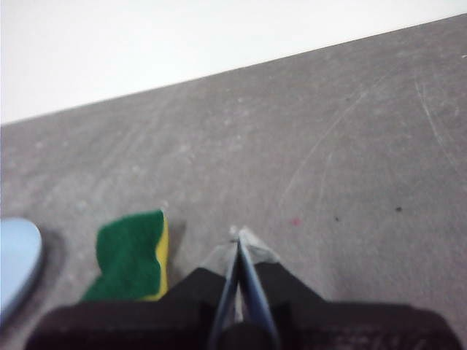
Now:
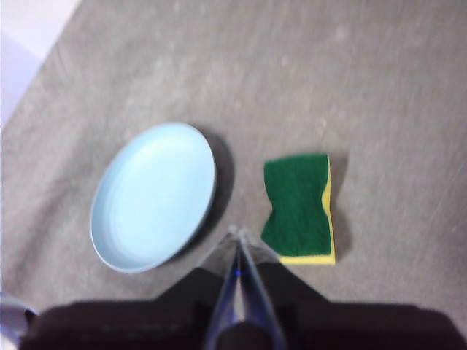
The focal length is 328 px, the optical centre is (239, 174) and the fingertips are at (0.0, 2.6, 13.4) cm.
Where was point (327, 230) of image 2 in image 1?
[158, 275]
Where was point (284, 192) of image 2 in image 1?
[116, 247]
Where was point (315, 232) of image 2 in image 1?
[144, 278]
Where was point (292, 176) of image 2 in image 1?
[125, 231]
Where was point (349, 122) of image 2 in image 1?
[188, 200]
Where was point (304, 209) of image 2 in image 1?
[135, 259]
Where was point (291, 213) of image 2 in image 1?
[121, 264]
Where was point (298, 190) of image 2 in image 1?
[130, 243]
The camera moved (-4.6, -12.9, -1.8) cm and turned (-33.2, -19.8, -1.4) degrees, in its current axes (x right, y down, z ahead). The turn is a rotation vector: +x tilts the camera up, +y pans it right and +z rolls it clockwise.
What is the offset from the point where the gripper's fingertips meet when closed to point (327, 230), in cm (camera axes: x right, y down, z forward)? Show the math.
In image 1: (158, 275)
Lens distortion: small
With the camera's turn undone = (158, 275) rotated by (33.2, 19.8, 1.4) degrees = (276, 77)
Parallax in y = 77 − 230 = -153 px
Pixels from centre = 77 − 174 = -97 px
Depth = (focal length × move down − pixels from centre × move ahead) ÷ parallax = (328 × (-12.9) − (-97) × (-1.8)) ÷ (-153) = (-4231.2 − 174.6) ÷ (-153) = -4405.8 ÷ (-153) = 28.8 cm
Right of the camera = (x − centre x) × depth ÷ focal length = (327 − 239) × 28.8 ÷ 328 = 7.7 cm
Down from the camera = (y − centre y) × depth ÷ focal length = (230 − 174) × 28.8 ÷ 328 = 4.9 cm
Offset = (right, down, depth) − fingertips = (7.7, 4.9, 28.8) − (0.0, 2.6, 13.4) = (7.7, 2.3, 15.4) cm
Between the fingers? no
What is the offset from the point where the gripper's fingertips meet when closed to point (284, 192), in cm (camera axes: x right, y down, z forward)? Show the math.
In image 1: (116, 247)
Lens distortion: small
With the camera's turn undone = (116, 247) rotated by (33.2, 19.8, 1.4) degrees = (236, 48)
Parallax in y = 48 − 192 = -144 px
Pixels from centre = 48 − 174 = -126 px
Depth = (focal length × move down − pixels from centre × move ahead) ÷ parallax = (328 × (-12.9) − (-126) × (-1.8)) ÷ (-144) = (-4231.2 − 226.8) ÷ (-144) = -4458 ÷ (-144) = 31.0 cm
Right of the camera = (x − centre x) × depth ÷ focal length = (284 − 239) × 31.0 ÷ 328 = 4.3 cm
Down from the camera = (y − centre y) × depth ÷ focal length = (192 − 174) × 31.0 ÷ 328 = 1.7 cm
Offset = (right, down, depth) − fingertips = (4.3, 1.7, 31.0) − (0.0, 2.6, 13.4) = (4.3, -0.9, 17.6) cm
Between the fingers? no
